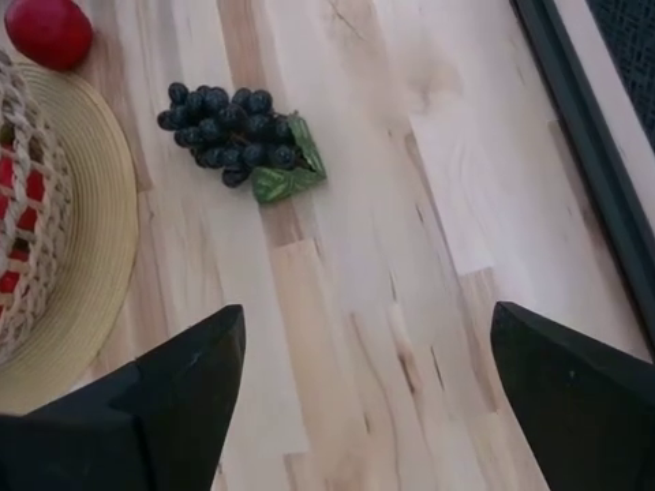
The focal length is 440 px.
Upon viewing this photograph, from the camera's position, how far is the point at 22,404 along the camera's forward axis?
14.94 inches

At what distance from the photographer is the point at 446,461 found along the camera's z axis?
28.8cm

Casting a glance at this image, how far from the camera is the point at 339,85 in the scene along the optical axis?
355 mm

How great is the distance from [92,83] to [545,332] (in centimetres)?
46.5

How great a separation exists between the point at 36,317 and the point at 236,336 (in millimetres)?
340

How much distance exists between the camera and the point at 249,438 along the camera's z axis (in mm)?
325

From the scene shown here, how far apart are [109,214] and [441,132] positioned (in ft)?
0.949

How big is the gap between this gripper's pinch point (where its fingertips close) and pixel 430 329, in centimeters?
20.9

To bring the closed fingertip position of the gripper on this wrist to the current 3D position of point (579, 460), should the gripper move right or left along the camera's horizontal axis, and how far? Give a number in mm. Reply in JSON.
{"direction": "right", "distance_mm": 32}

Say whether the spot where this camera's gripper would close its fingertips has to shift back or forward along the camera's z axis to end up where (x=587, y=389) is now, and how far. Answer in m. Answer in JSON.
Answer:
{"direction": "back", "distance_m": 0.037}

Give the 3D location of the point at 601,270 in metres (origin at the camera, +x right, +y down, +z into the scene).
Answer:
(0.176, 0.016, 0.283)

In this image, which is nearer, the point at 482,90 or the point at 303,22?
the point at 482,90

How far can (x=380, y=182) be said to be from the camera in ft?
1.090

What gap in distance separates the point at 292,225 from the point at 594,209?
21.0cm

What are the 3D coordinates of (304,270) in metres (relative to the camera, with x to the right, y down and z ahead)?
(-0.017, 0.019, 0.336)

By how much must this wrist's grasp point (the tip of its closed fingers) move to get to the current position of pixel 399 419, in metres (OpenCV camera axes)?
(0.038, 0.099, 0.191)

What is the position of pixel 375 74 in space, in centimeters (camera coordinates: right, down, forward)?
(3.8, -13.5, 34.8)

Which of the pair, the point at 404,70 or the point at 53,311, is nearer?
the point at 404,70

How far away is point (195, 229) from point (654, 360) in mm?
334

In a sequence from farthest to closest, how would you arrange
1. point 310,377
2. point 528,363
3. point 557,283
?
point 310,377 → point 557,283 → point 528,363

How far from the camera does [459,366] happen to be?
296 millimetres

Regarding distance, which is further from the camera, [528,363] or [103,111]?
[103,111]

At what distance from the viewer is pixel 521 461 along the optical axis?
0.908 ft

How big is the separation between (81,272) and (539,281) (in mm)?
368

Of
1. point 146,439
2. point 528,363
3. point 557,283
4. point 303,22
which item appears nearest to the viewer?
point 146,439

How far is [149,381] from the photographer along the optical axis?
0.067 meters

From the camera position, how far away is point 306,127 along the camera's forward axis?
33.7 centimetres
